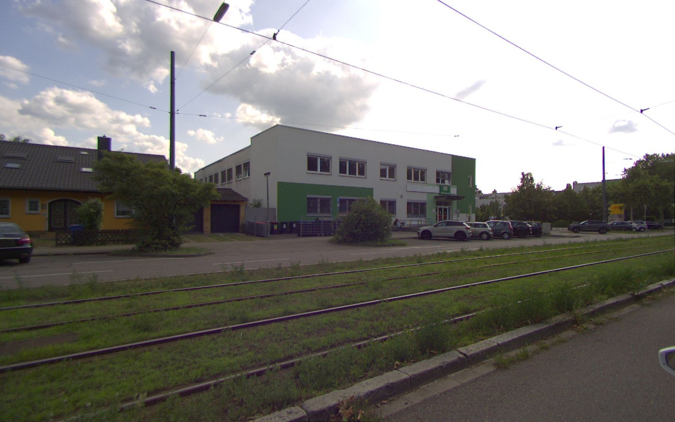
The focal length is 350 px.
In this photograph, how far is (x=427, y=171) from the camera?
41.8m

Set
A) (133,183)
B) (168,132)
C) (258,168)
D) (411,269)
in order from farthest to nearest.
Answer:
(258,168)
(168,132)
(133,183)
(411,269)

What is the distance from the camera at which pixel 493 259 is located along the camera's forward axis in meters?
12.0

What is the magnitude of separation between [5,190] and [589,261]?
32.1 meters

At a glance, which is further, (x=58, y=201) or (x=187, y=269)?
(x=58, y=201)

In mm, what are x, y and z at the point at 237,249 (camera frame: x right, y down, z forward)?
(-4996, 1669, 16885)

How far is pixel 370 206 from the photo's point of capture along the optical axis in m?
21.3

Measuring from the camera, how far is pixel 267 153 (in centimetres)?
3172

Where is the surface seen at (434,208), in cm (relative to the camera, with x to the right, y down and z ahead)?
(1314, -75, 4826)

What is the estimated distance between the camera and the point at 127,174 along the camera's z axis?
16051 millimetres

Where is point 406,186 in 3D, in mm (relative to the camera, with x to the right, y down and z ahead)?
(7648, -2971, 39679)

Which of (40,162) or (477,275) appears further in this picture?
(40,162)

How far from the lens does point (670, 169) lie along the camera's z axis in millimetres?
59380

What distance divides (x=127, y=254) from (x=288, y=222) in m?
16.8

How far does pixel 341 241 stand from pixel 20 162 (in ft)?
79.4

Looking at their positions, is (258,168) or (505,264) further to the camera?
(258,168)

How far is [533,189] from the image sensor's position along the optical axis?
160 feet

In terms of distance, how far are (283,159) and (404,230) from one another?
12967 mm

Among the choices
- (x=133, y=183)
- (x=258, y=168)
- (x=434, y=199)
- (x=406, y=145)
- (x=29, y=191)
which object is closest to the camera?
(x=133, y=183)

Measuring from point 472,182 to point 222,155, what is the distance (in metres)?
33.1

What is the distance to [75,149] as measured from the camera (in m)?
30.4

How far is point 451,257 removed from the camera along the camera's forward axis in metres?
12.1

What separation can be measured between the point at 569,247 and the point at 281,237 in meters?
16.9
